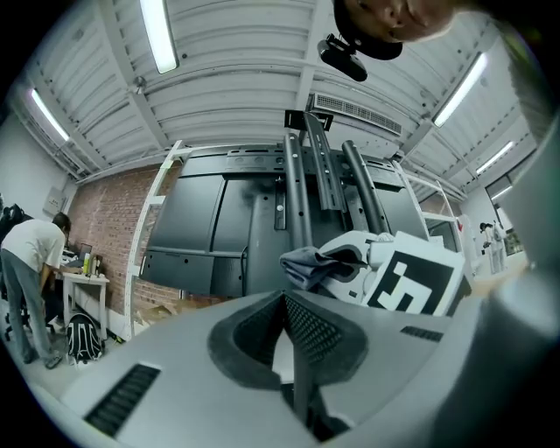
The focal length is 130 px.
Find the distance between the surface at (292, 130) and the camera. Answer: Approximately 146.3cm.
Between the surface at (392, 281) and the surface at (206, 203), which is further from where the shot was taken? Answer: Probably the surface at (206, 203).
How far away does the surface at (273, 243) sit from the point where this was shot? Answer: Close to 33.4cm.
